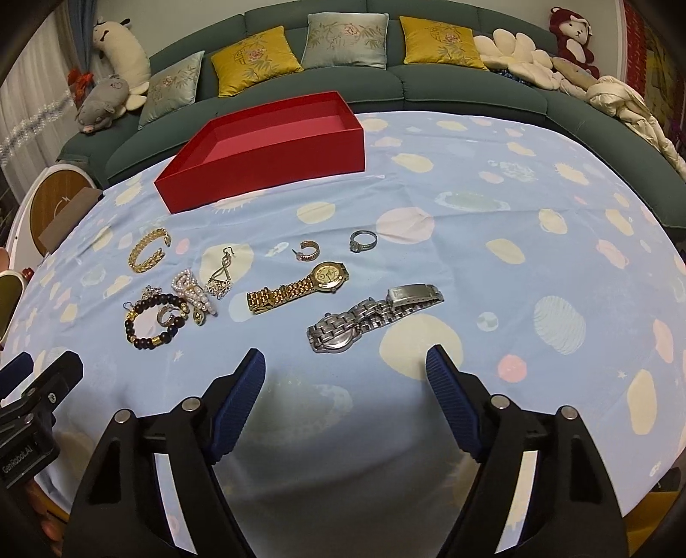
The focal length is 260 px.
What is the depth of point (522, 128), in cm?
35.6
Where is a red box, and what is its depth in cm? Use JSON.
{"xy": [263, 163], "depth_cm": 24.3}
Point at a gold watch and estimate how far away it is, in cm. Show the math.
Location: (327, 276)
Opposite edges: (247, 300), (347, 271)
Apparent size = sqrt((347 - 247)^2 + (300 - 271)^2) = 104 px
Real size: about 7.0 cm
Depth = focal length * real size / apparent size = 260 * 7.0 / 104 = 17.5 cm
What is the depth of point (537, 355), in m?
0.124
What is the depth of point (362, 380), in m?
0.132
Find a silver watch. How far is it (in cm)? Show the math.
Location: (334, 332)
Opposite edges: (310, 344), (429, 284)
Apparent size = sqrt((429 - 310)^2 + (344 - 284)^2) = 133 px
Real size: about 8.3 cm
Depth = focal length * real size / apparent size = 260 * 8.3 / 133 = 16.2 cm
